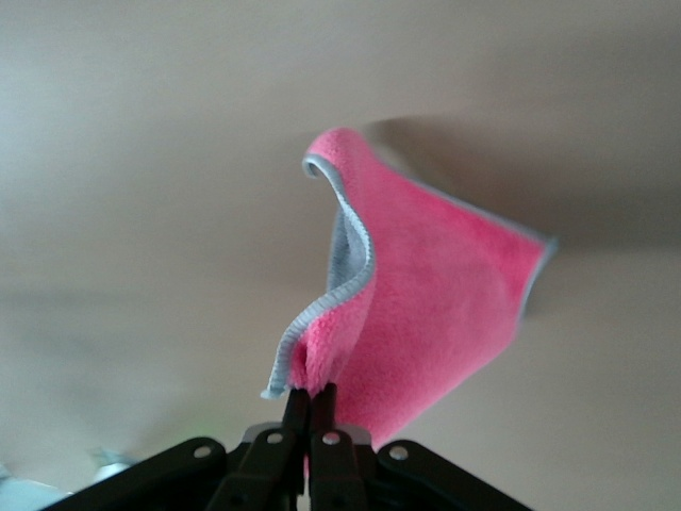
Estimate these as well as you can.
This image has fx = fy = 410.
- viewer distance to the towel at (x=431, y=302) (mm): 246
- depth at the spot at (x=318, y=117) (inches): 13.1
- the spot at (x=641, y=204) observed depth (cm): 28.4
